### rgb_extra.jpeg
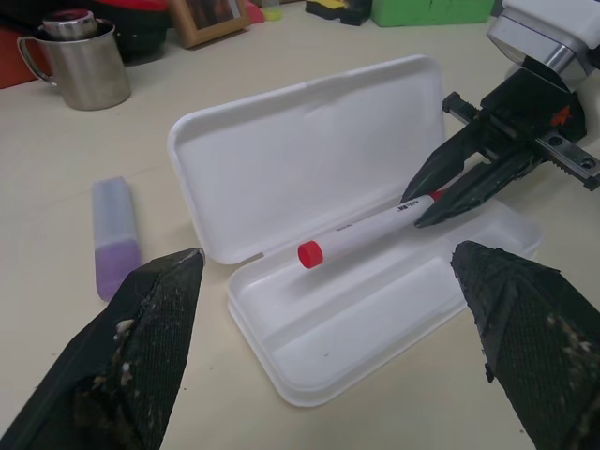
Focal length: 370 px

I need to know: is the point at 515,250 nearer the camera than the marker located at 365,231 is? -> no
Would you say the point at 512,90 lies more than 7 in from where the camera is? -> yes
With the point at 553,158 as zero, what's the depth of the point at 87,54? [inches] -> 6.9 in farther.
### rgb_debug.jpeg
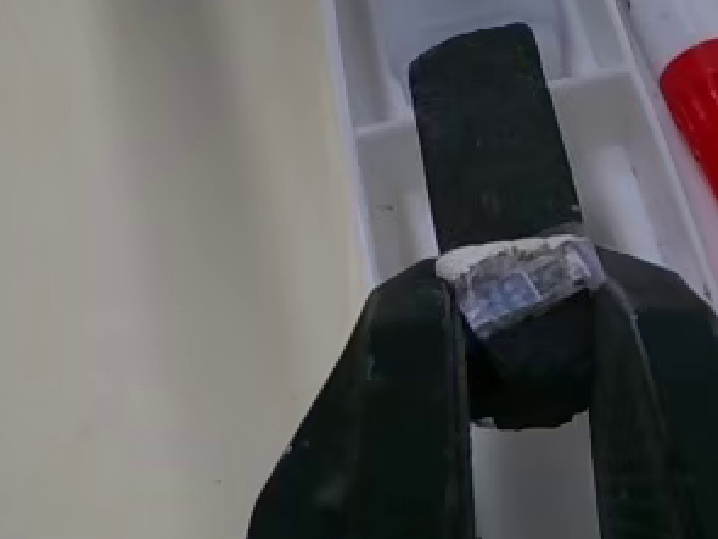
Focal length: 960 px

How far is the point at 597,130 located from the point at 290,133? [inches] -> Looks like 1.9 in.
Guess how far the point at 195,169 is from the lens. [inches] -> Estimated at 5.9 in.
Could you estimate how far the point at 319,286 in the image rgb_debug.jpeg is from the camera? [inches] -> That's 5.5 in.
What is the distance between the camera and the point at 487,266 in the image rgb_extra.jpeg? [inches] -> Roughly 3.3 in from the viewpoint.
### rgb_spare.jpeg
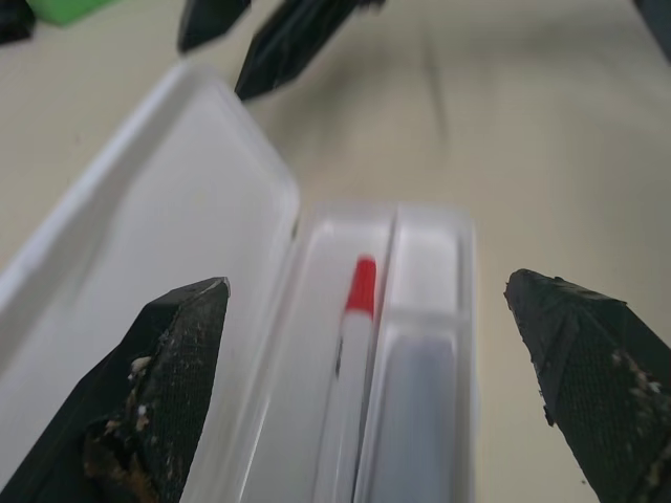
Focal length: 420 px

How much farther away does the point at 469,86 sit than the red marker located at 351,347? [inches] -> The point at 469,86 is 4.3 in farther back.
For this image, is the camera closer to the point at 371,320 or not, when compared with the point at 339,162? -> yes
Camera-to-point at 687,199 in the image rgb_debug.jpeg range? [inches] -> It's about 5.0 in away.
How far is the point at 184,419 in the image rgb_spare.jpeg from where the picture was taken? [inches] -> About 2.9 in from the camera.
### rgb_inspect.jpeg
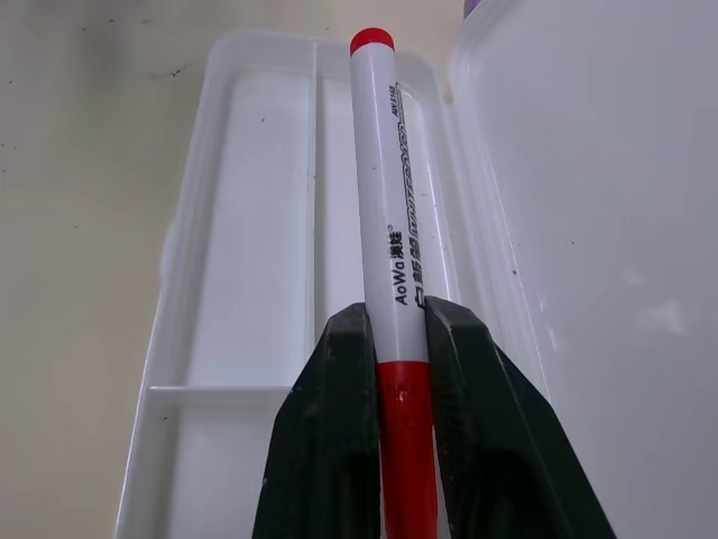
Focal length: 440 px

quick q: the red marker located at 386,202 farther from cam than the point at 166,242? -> no
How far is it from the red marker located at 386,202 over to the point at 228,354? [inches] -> It's about 2.5 in.
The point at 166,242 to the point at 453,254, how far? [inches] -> Somewhere around 3.8 in.
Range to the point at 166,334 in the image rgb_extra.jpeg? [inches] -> Estimated at 2.9 in.
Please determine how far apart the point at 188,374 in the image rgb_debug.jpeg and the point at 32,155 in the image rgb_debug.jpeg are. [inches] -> I'd say 1.9 in.
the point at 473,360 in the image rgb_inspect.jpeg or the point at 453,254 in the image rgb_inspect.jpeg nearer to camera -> The point at 473,360 in the image rgb_inspect.jpeg is closest.
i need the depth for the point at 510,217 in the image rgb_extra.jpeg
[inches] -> Estimated at 10.6 in.
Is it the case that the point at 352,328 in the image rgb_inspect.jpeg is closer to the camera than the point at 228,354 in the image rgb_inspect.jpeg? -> yes
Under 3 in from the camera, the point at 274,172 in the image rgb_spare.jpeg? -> no
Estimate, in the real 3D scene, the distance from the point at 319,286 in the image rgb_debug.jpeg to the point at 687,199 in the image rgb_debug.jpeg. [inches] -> Somewhere around 2.1 in.
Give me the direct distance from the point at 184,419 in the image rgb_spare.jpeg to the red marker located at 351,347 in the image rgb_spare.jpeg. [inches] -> Roughly 4.5 in in a straight line.
